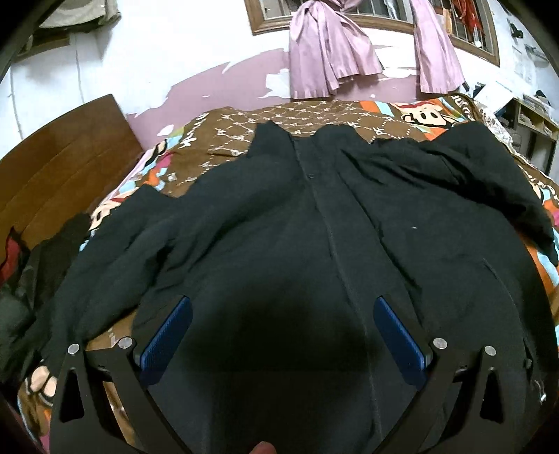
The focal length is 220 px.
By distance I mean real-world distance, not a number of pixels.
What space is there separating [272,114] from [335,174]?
66.5 centimetres

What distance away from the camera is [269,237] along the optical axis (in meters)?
0.251

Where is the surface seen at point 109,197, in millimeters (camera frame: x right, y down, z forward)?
(-808, -179, 752)

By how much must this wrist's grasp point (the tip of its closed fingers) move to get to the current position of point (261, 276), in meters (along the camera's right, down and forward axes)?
(-0.020, 0.006, 0.082)

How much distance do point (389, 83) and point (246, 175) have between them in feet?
3.735

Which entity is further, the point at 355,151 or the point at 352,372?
the point at 355,151

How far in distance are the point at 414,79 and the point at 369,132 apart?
0.905 meters

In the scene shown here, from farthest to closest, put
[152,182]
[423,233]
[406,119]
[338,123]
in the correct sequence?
[406,119] → [152,182] → [338,123] → [423,233]

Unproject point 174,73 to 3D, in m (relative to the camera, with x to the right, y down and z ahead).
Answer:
(-0.576, -0.876, 0.796)

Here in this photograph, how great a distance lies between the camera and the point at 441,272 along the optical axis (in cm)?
17.3

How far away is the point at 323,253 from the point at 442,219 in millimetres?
167

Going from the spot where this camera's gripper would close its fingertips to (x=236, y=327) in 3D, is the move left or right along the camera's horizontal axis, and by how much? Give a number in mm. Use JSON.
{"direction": "left", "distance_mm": 39}

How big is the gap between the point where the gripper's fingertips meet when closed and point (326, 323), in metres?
0.071

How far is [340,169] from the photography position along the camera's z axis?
1.126 ft

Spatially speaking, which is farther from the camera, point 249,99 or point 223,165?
point 249,99

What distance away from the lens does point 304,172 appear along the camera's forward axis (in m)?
0.355

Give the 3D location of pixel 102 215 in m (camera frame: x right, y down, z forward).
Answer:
(-0.558, -0.061, 0.492)

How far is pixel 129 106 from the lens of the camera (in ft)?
2.837

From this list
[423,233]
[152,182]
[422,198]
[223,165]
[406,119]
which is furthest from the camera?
[406,119]

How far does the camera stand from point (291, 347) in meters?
0.157

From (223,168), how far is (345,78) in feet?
2.974

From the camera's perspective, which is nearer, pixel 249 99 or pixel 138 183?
pixel 138 183

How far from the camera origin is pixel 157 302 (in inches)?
7.52

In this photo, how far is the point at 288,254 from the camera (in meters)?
0.232

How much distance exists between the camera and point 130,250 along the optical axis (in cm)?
20.8

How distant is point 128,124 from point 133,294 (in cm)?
126.1

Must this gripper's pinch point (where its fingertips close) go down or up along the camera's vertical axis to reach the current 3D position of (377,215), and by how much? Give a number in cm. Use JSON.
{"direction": "up", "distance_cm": 6.0}
